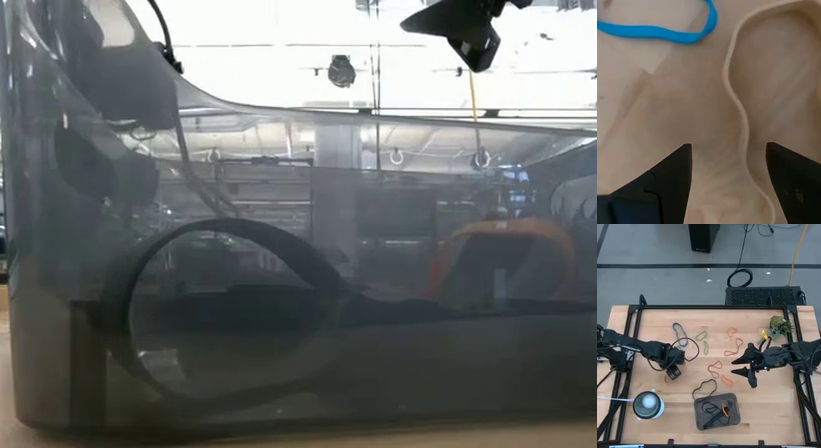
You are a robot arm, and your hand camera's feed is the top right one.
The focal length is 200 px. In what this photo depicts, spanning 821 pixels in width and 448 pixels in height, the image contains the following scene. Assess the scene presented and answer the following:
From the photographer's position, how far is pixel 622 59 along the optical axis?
0.102 m

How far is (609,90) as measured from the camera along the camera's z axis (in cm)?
10.6

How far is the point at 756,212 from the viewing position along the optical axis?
0.124 m

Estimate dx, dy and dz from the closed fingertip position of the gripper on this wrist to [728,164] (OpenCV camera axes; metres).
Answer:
(0.001, 0.010, 0.007)

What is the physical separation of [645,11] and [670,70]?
3.0 cm

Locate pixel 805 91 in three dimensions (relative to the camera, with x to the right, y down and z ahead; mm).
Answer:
(52, -11, 107)

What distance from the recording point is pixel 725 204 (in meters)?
0.122

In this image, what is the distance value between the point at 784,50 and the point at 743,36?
0.022 meters

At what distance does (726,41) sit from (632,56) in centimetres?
4.8

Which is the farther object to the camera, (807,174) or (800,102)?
(800,102)

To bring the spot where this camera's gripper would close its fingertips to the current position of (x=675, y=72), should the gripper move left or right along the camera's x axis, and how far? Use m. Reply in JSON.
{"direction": "left", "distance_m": 0.028}

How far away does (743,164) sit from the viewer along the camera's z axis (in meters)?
0.115

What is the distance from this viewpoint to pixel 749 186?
0.120 metres

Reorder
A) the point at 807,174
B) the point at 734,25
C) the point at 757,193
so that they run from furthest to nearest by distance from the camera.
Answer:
the point at 757,193 > the point at 734,25 > the point at 807,174

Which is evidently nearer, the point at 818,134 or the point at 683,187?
the point at 683,187

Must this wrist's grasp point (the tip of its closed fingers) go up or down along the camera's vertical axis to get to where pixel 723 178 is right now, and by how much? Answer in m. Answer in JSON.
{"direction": "down", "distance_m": 0.019}

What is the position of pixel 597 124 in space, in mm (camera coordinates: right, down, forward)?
(-61, 7, 110)

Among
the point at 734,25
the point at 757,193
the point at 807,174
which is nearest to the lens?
the point at 807,174

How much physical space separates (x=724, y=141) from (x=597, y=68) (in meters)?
0.077

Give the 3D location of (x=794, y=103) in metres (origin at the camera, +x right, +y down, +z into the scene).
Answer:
(0.046, -0.004, 0.109)

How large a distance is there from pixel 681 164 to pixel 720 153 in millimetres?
39

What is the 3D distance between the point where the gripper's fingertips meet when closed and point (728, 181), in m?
0.023

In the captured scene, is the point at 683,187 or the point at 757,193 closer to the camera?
the point at 683,187

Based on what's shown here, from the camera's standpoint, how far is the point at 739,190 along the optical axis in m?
0.120

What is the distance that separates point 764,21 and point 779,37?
0.011m

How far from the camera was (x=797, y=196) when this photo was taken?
0.074 meters

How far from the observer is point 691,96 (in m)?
0.107
